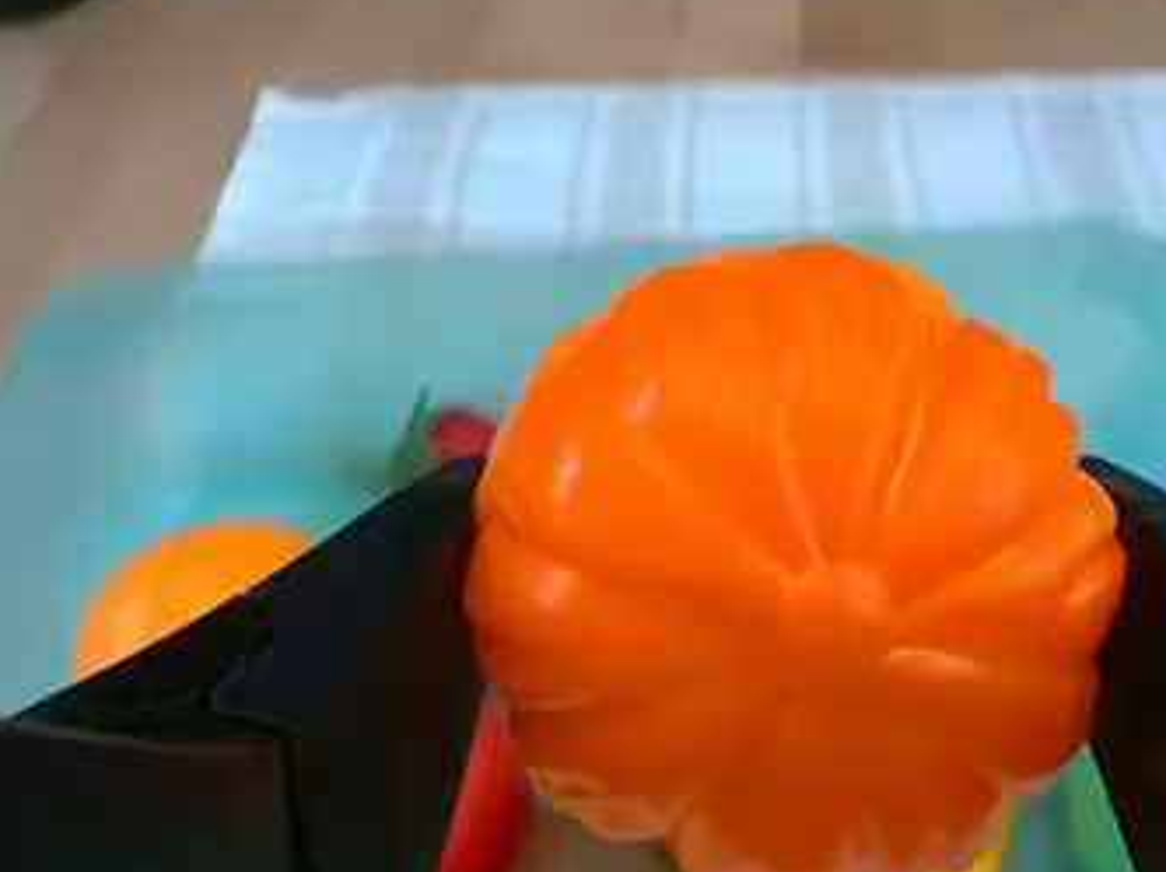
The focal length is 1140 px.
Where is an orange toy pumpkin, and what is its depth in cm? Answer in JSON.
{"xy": [793, 562], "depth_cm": 7.4}
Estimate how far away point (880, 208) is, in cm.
36.0
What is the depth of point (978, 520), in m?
0.075
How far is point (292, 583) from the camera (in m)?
0.079
